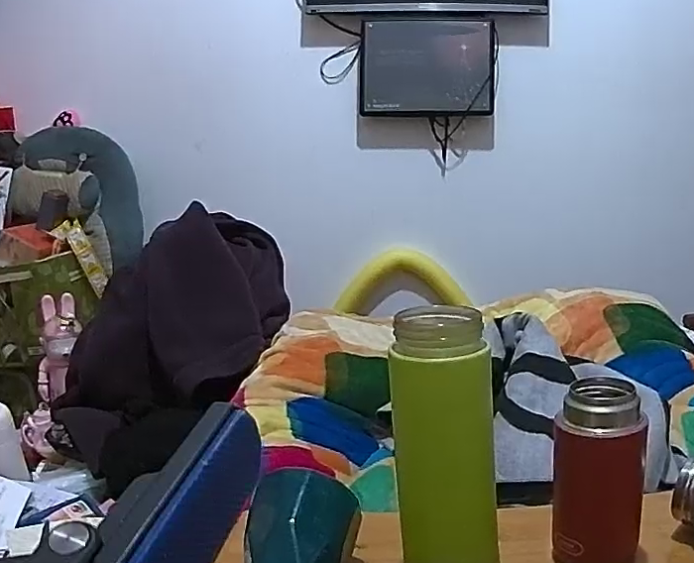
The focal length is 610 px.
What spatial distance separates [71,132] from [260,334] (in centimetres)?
126.0

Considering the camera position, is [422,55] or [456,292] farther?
[456,292]

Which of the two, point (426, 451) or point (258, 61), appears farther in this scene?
point (258, 61)

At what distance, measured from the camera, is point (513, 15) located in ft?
5.612

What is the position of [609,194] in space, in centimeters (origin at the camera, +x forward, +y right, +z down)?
(180.3, 83.1, -27.6)

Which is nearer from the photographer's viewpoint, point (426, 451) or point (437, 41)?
point (426, 451)

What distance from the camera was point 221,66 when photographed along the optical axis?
1857mm

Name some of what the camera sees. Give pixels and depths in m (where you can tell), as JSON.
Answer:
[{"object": "green basket", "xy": [10, 299], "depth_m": 1.585}, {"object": "upright red flask", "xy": [600, 478], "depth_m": 0.339}, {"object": "upright green bottle", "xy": [443, 448], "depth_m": 0.346}, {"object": "colourful quilt", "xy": [615, 349]}, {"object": "dark teal faceted cup", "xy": [297, 552], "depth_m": 0.335}]

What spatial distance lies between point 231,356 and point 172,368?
0.107m

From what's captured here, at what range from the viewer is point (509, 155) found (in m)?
1.816

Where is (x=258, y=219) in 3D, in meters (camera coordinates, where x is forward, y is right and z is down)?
(1.955, -0.291, -0.193)

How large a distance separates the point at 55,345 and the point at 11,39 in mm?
1444

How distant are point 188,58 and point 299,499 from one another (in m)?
1.788

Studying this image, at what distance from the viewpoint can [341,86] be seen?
1.831 meters

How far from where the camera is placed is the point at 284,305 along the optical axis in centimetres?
118.0

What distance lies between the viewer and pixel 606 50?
1.698 m

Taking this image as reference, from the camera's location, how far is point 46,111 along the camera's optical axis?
195.6 centimetres

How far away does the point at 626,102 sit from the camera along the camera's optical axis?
172.7 centimetres
